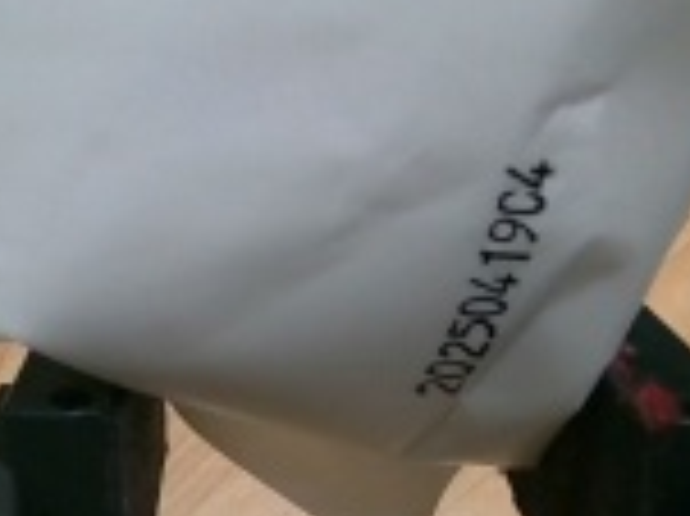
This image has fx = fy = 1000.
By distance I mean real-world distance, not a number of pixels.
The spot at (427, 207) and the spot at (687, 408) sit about 2.7 cm from each other.
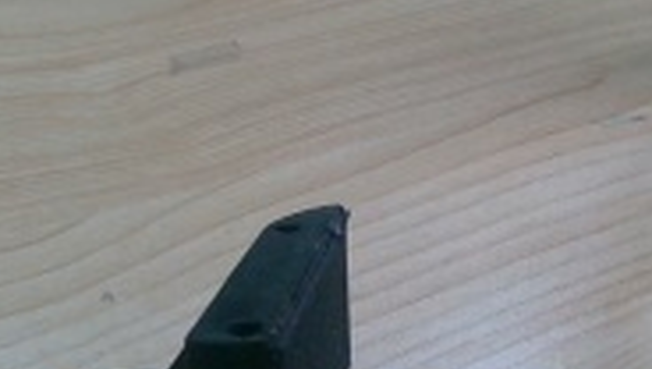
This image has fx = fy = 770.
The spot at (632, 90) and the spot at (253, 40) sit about 12.0 cm from each other.
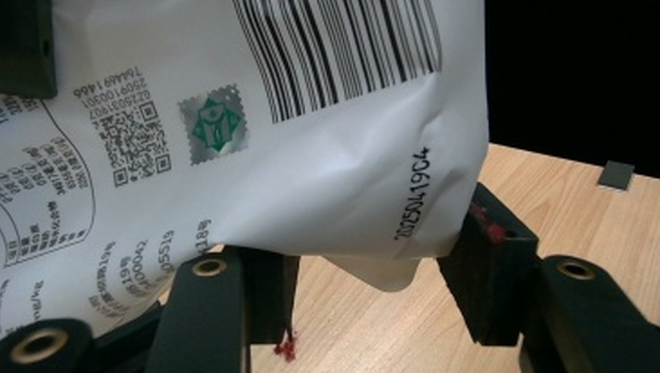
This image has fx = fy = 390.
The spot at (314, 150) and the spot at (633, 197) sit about 33.5 cm from each other.
